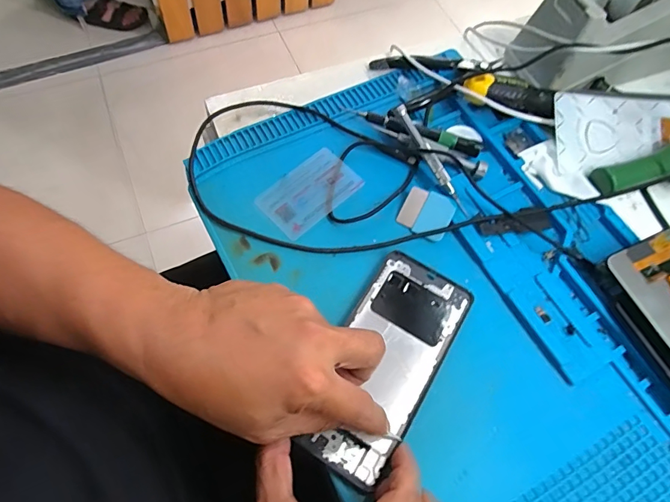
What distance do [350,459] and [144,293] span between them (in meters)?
0.174

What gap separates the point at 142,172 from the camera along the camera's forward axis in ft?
4.709

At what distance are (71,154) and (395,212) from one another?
4.506ft

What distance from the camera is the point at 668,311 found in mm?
343

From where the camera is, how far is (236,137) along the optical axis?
414 millimetres

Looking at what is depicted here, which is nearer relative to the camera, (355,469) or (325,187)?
(355,469)

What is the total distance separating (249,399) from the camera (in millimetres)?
238

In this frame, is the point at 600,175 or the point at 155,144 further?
the point at 155,144

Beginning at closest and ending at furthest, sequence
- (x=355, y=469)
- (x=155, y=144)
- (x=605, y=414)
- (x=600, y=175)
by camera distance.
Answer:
(x=355, y=469) < (x=605, y=414) < (x=600, y=175) < (x=155, y=144)

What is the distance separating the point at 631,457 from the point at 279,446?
0.249 metres

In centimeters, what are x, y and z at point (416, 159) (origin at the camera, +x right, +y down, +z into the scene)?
(7.4, -8.5, 41.6)

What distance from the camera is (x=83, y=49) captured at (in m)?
1.505

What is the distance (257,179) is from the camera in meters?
0.395

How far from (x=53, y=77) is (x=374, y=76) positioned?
1.469 metres

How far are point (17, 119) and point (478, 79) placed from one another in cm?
150.2

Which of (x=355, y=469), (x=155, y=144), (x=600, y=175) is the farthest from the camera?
(x=155, y=144)

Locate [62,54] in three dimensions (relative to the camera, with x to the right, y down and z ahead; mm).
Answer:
(-958, -692, 1512)

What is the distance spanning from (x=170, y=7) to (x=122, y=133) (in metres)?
0.454

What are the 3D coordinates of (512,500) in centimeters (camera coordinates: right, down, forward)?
(11.8, 16.8, 30.6)

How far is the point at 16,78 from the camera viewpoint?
146.0 cm

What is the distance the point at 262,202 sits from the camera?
0.385 meters

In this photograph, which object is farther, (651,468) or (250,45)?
(250,45)

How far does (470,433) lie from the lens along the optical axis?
0.322 metres
